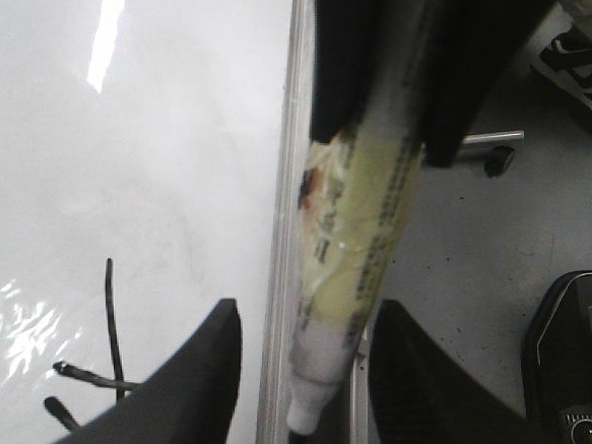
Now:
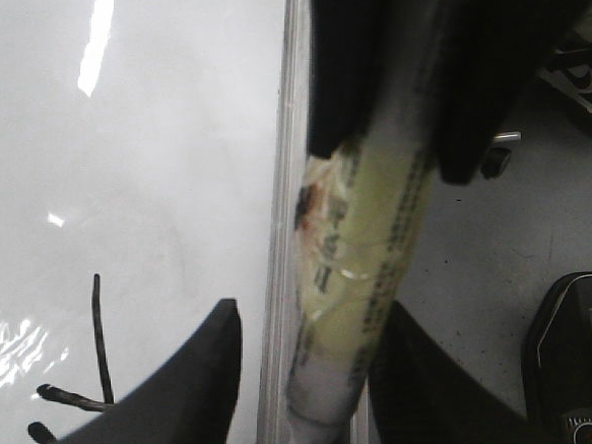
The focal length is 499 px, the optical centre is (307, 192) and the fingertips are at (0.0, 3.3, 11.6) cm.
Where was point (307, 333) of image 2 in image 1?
[307, 301]
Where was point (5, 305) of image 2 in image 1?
[24, 285]
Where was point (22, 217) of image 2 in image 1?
[41, 203]
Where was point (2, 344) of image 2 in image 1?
[20, 323]
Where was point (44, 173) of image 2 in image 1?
[60, 162]
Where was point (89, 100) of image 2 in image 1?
[100, 93]
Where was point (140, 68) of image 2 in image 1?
[148, 63]
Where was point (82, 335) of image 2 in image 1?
[95, 316]
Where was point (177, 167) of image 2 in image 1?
[185, 158]
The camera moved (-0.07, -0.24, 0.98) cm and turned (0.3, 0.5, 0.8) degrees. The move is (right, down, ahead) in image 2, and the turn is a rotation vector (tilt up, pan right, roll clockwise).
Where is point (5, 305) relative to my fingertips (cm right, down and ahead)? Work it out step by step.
Same point in image 1: (24, 285)
Lens distortion: small
With the camera's turn undone = (24, 285) rotated by (-0.3, -0.5, -0.8) degrees = (19, 292)
Parallax in x = 19 − 5 = 14 px
Pixels from centre = 19 − 307 = -288 px
Depth = (focal length × move right − pixels from centre × move ahead) ÷ parallax = (499 × (-0.07) − (-288) × 0.98) ÷ 14 = (-34.93 − (-282.24)) ÷ 14 = 247.31 ÷ 14 = 17.7 cm
Right of the camera ≈ -10.6 cm
Down from the camera ≈ 3.9 cm
From the fingertips = (right, down, depth) − fingertips = (-10.6, 3.9, 17.7) − (0.0, 3.3, 11.6) = (-10.6, 0.6, 6.1) cm
Would closing now pinch that exact spot? no
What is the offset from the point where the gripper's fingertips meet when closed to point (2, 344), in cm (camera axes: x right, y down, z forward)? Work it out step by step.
Same point in image 1: (20, 323)
Lens distortion: small
With the camera's turn undone = (20, 323) rotated by (-0.3, -0.5, -0.8) degrees = (16, 331)
Parallax in x = 16 − 2 = 14 px
Pixels from centre = 16 − 307 = -291 px
Depth = (focal length × move right − pixels from centre × move ahead) ÷ parallax = (499 × (-0.07) − (-291) × 0.98) ÷ 14 = (-34.93 − (-285.18)) ÷ 14 = 250.25 ÷ 14 = 17.9 cm
Right of the camera ≈ -10.8 cm
Down from the camera ≈ 5.4 cm
From the fingertips = (right, down, depth) − fingertips = (-10.8, 5.4, 17.9) − (0.0, 3.3, 11.6) = (-10.8, 2.1, 6.3) cm
Would closing now pinch that exact spot? no
